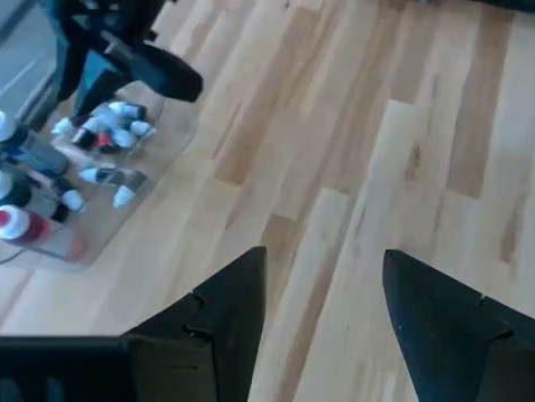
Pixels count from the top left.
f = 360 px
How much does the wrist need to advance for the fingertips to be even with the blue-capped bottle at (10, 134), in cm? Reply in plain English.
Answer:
The forward distance from the fingertips along the approach axis to the blue-capped bottle at (10, 134) is 25.6 centimetres.
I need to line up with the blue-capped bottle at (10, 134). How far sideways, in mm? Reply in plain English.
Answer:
Lining my fingers up with the blue-capped bottle at (10, 134) takes a sideways move of 295 millimetres to the left.
